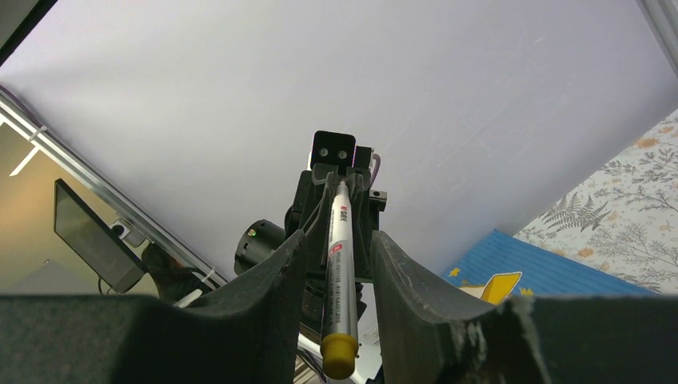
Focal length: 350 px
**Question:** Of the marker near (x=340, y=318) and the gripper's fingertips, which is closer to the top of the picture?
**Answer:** The gripper's fingertips

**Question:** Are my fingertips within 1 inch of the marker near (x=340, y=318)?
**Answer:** No

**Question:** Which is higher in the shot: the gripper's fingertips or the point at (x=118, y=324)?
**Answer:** The gripper's fingertips

